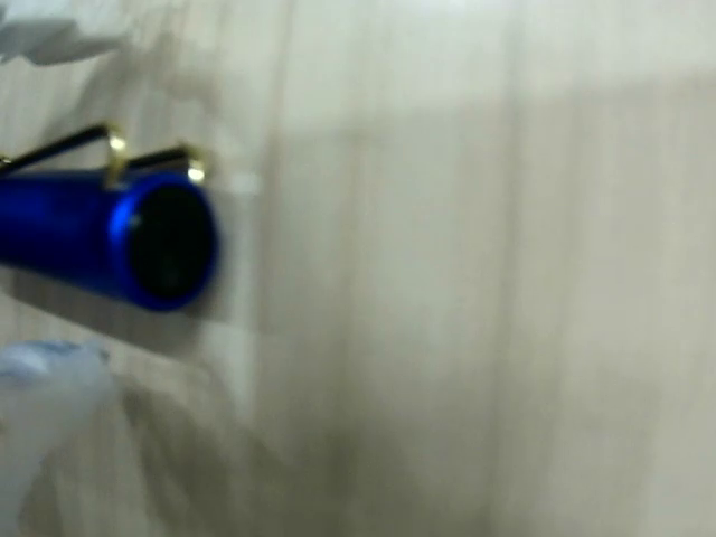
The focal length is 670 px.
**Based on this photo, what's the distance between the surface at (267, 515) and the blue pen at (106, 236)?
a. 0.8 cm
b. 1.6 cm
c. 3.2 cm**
c. 3.2 cm

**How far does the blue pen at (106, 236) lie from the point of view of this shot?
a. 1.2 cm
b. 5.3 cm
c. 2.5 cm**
b. 5.3 cm

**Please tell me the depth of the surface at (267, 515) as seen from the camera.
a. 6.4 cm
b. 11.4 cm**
a. 6.4 cm

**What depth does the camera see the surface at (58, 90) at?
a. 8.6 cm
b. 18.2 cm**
a. 8.6 cm

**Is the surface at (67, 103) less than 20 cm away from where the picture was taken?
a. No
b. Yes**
b. Yes

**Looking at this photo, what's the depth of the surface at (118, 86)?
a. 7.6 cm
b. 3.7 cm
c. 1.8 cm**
a. 7.6 cm

